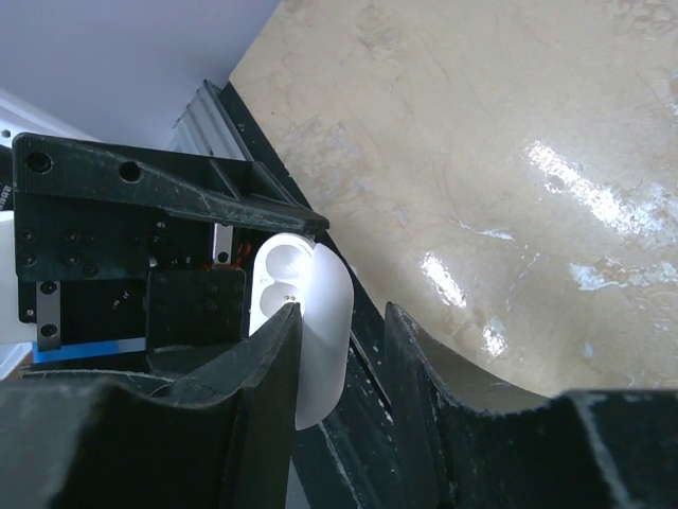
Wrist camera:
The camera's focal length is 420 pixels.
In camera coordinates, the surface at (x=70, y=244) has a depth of 18 centimetres.
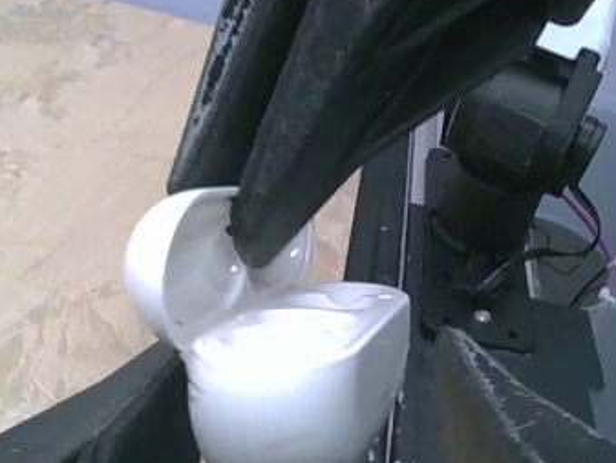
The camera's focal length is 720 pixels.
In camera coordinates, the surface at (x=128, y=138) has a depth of 52 centimetres.
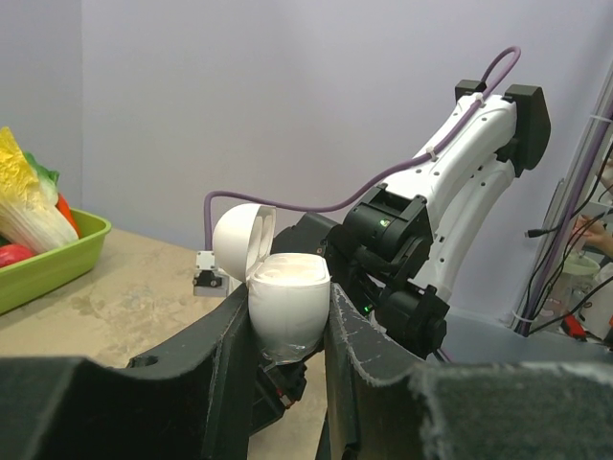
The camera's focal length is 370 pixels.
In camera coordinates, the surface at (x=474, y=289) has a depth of 76 centimetres.
